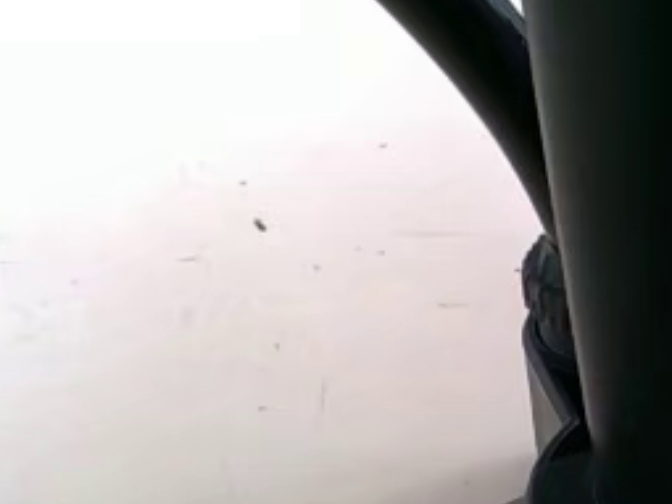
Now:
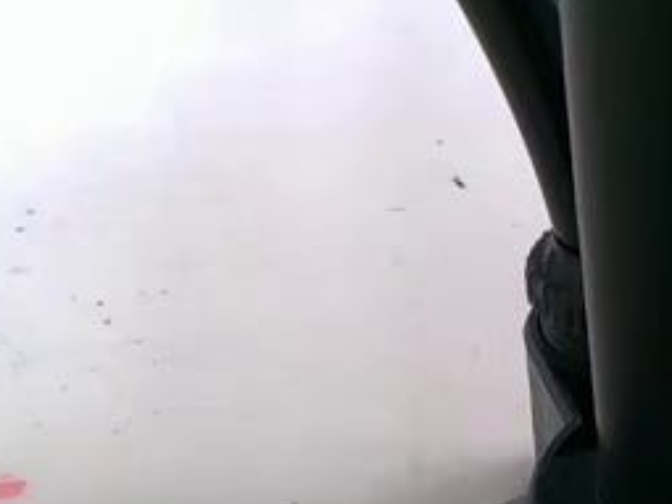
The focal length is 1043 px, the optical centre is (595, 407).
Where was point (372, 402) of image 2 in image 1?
[146, 475]
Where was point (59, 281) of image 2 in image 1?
out of view
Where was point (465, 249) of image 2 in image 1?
[260, 299]
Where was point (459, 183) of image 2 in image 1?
[260, 227]
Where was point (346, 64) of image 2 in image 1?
[150, 107]
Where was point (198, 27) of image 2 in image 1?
out of view
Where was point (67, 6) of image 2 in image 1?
out of view
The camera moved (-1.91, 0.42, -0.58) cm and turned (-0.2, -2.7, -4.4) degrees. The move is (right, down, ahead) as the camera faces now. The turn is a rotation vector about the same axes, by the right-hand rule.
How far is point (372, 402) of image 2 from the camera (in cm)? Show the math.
Same point in image 1: (146, 475)
Lens distortion: small
Corrected for the turn = (146, 475) rotated by (0.2, 2.7, 4.4) degrees = (200, 438)
Shift in x = 200 − 372 = -172 px
Pixels from centre = 200 − 595 = -395 px
Depth = (focal length × move right − pixels from centre × move ahead) / shift = (1043 × (-1.91) − (-395) × (-0.58)) / (-172) = (-1992.13 − 229.1) / (-172) = -2221.23 / (-172) = 12.9 cm
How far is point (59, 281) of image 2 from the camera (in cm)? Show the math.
Same point in image 1: out of view, so can't triangulate
Depth ≈ 14.1 cm
